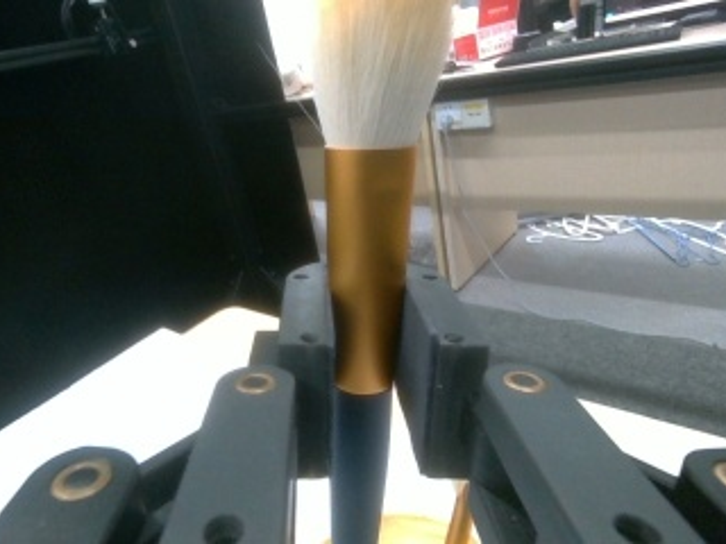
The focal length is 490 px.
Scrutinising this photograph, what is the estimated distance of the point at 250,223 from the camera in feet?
4.605

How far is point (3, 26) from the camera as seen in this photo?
3.222 ft

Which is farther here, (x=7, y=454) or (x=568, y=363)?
(x=568, y=363)

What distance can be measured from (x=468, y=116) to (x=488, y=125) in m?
0.063

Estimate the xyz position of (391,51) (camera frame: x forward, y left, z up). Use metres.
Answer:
(0.078, -0.004, 0.035)

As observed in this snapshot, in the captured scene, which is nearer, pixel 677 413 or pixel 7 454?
pixel 7 454

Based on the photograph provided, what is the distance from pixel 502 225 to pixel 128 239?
133.7cm

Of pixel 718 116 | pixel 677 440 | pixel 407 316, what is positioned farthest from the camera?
pixel 718 116

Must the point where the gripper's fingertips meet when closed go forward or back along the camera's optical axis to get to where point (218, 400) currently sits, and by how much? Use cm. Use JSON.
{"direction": "back", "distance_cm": 4.7}

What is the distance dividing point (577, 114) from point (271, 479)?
4.780ft

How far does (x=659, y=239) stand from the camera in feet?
6.187

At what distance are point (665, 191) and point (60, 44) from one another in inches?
59.35

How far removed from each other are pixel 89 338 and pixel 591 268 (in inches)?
62.67

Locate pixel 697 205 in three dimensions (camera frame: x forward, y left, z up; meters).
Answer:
(1.304, -0.825, 0.167)

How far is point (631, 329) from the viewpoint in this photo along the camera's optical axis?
4.797ft

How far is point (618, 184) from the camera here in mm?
1370

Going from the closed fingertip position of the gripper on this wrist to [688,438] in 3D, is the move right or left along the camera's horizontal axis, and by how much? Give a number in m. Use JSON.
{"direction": "right", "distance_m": 0.218}

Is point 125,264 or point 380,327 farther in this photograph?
point 125,264

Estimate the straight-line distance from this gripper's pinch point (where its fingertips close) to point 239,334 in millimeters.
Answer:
471

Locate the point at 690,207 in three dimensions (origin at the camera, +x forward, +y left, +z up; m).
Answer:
(1.315, -0.816, 0.163)

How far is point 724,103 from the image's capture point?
3.854 feet

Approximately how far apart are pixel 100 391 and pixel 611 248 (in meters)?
1.830

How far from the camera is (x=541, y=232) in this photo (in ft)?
6.815

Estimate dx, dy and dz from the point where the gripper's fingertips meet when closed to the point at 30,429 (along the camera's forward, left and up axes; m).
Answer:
(0.320, 0.310, -0.142)

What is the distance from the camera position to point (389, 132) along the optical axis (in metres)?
0.084

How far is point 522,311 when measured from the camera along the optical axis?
1.616 meters

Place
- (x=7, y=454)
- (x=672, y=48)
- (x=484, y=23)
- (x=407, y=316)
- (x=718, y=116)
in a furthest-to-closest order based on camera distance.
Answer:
(x=484, y=23)
(x=718, y=116)
(x=672, y=48)
(x=7, y=454)
(x=407, y=316)
